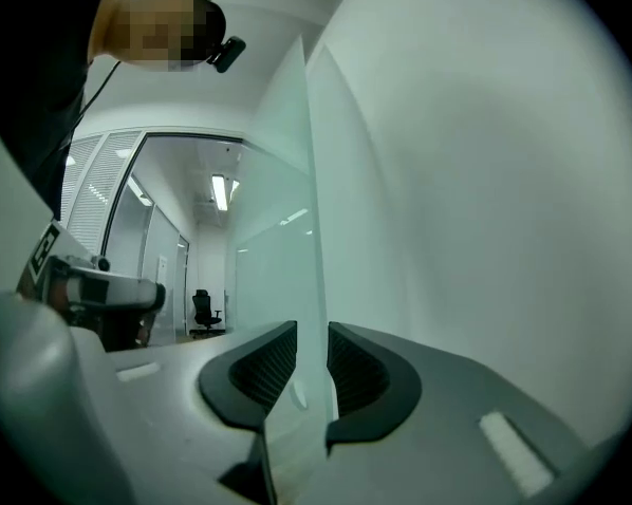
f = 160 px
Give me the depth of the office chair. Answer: 2.81 metres
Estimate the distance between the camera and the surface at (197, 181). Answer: 2.71 metres
